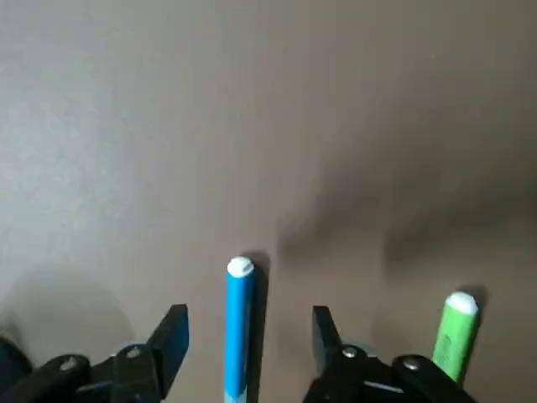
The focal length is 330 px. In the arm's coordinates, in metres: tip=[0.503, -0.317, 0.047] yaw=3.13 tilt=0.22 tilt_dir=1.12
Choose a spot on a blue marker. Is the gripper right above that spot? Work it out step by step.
Blue marker: at (241, 266)
Where the gripper would land: (261, 274)
Gap right in the image ≈ -0.010 m
Gap up in the image ≈ 0.008 m
Image right, in the arm's axes = (cos(yaw), sin(yaw)) = (cos(3.13), sin(3.13)) = (-1.000, 0.012)
Image up, in the arm's axes = (-sin(yaw), cos(yaw)) = (-0.012, -1.000)
Move = gap right × image right + gap up × image up = -0.010 × (-1.000, 0.012) + 0.008 × (-0.012, -1.000) = (0.010, -0.008) m
Target = tip + move = (0.503, -0.317) + (0.010, -0.008) = (0.513, -0.325) m
Distance to move = √(0.010² + (-0.008)²) = 0.013 m
Lined up (within 0.02 m)? 0.013 < 0.02, so yes
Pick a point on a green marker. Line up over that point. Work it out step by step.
Green marker: at (459, 314)
Where the gripper would land: (261, 274)
Gap right in the image ≈ 0.112 m
Gap up in the image ≈ -0.017 m
Image right, in the arm's axes = (cos(yaw), sin(yaw)) = (cos(3.13), sin(3.13)) = (-1.000, 0.012)
Image up, in the arm's axes = (-sin(yaw), cos(yaw)) = (-0.012, -1.000)
Move = gap right × image right + gap up × image up = 0.112 × (-1.000, 0.012) + (-0.017) × (-0.012, -1.000) = (-0.112, 0.018) m
Target = tip + move = (0.503, -0.317) + (-0.112, 0.018) = (0.391, -0.299) m
Distance to move = √((-0.112)² + 0.018²) = 0.113 m
Already lined up (within 0.02 m)? 0.113 ≥ 0.02, so no
